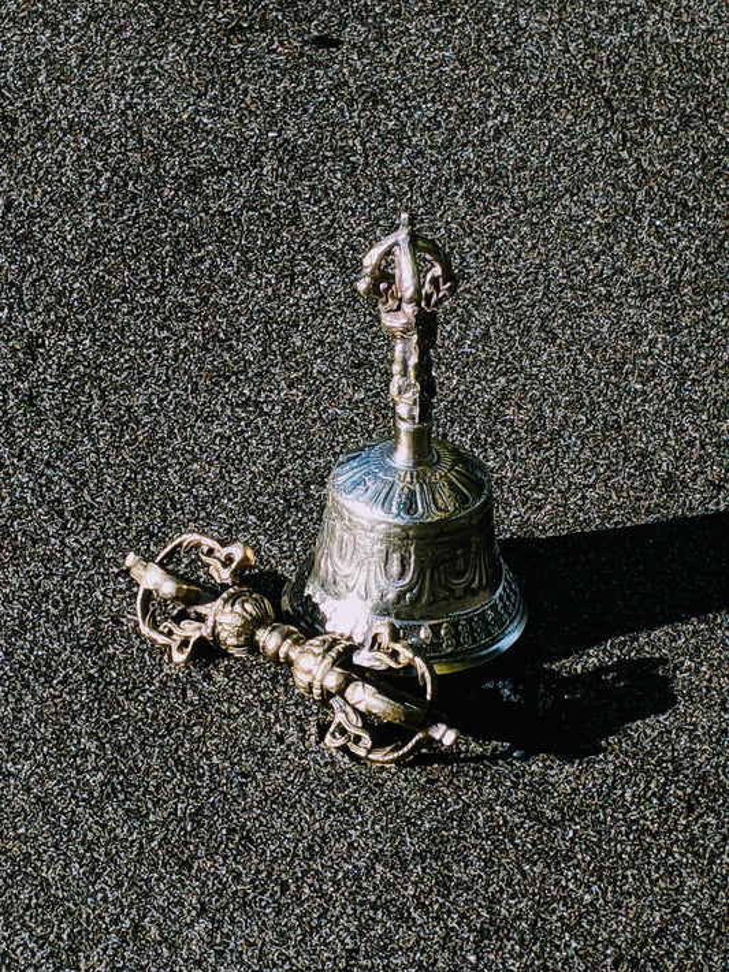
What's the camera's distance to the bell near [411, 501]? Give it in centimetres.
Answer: ~67.6 centimetres.
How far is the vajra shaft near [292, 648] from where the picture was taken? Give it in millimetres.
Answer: ~671 millimetres.
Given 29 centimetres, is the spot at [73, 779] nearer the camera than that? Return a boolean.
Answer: False
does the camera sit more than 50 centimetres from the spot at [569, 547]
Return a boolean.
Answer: True
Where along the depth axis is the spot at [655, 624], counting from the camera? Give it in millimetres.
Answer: ~731 millimetres.
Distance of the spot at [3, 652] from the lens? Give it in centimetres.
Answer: ~72.3 centimetres.
